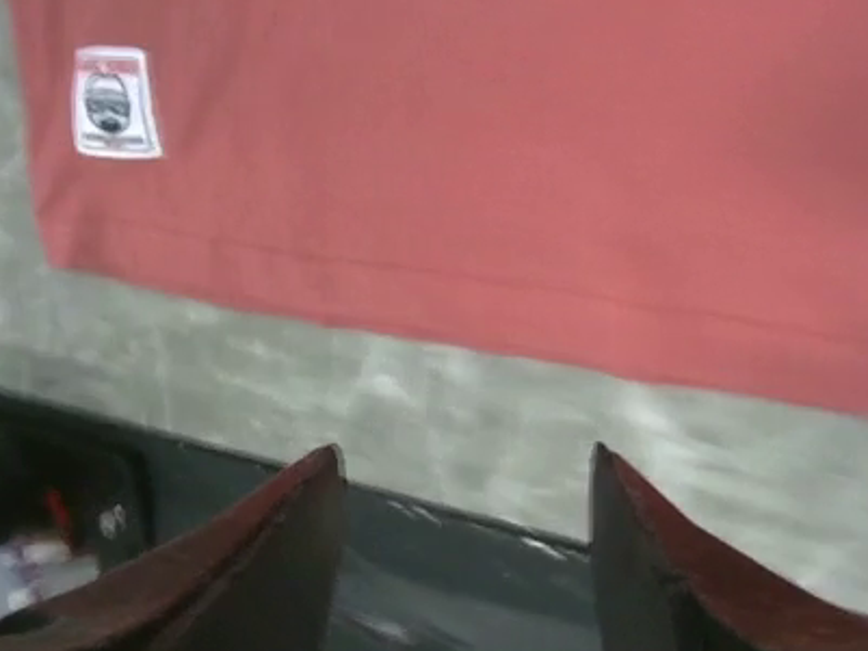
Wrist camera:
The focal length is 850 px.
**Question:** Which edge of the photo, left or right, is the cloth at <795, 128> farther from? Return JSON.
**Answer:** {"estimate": "left"}

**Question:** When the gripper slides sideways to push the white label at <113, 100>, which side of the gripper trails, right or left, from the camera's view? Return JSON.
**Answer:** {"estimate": "right"}

